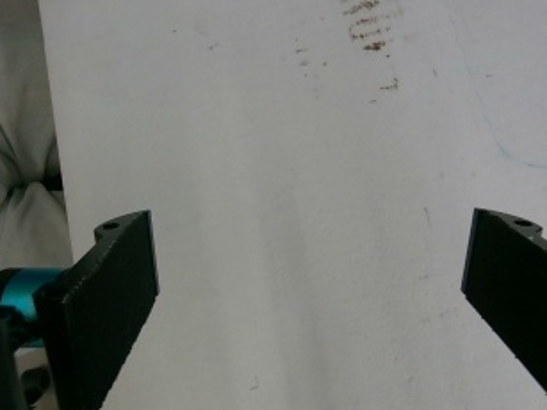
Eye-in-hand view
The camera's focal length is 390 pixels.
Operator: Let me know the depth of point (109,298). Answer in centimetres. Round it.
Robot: 8 centimetres
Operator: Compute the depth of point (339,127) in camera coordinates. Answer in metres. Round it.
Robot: 0.27 metres
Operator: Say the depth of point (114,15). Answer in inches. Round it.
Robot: 11 inches
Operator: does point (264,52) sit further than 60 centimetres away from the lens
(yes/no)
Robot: no
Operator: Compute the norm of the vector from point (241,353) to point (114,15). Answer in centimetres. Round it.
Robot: 26 centimetres
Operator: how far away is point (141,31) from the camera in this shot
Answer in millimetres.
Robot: 288 millimetres
